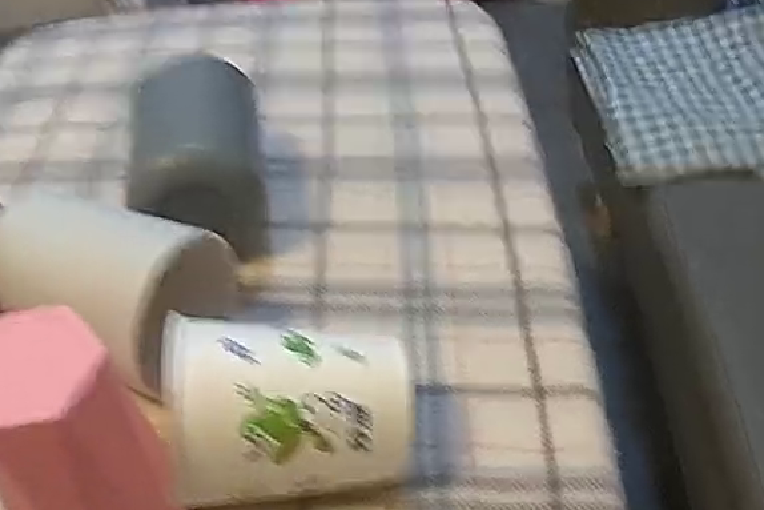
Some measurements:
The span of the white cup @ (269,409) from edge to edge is 5.6 cm.
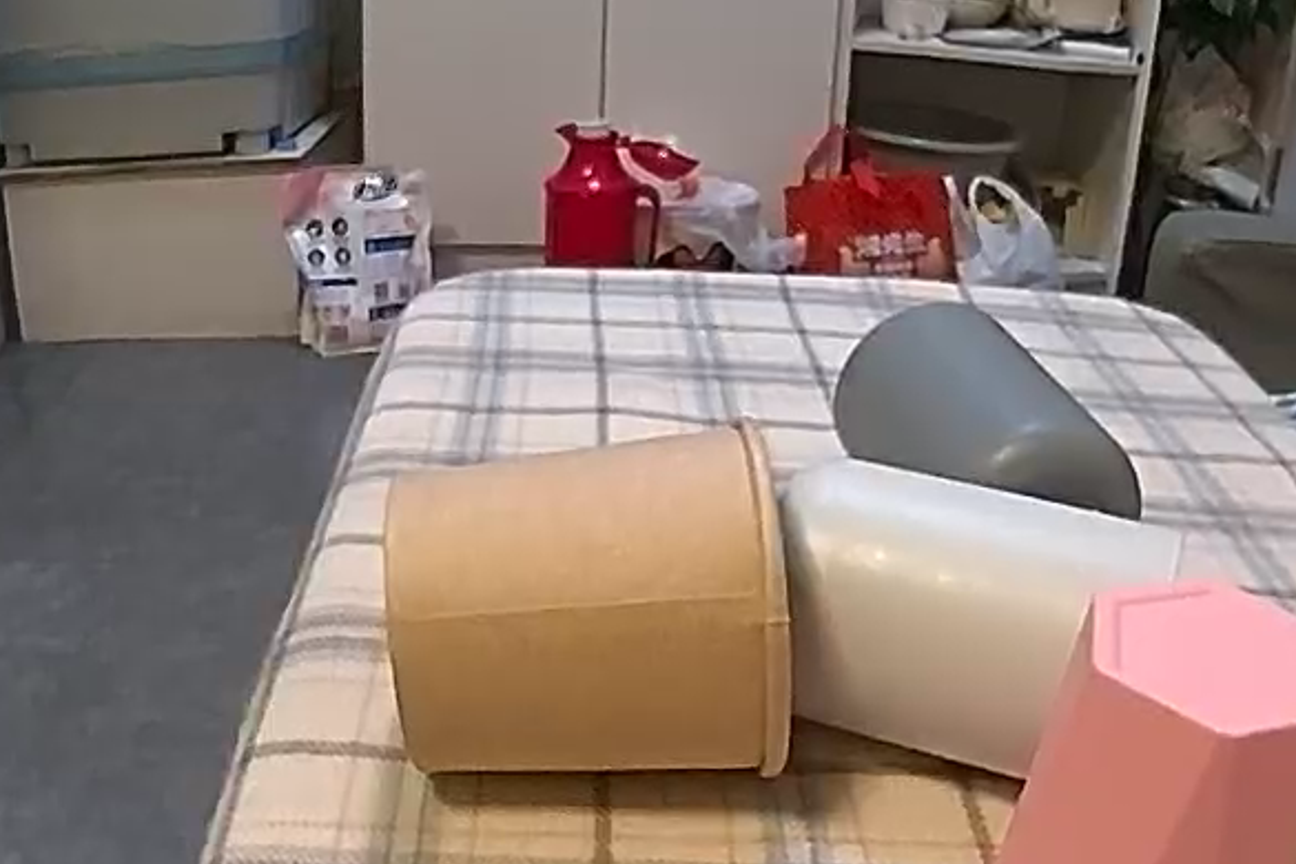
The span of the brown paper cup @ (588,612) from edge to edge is 8.7 cm.
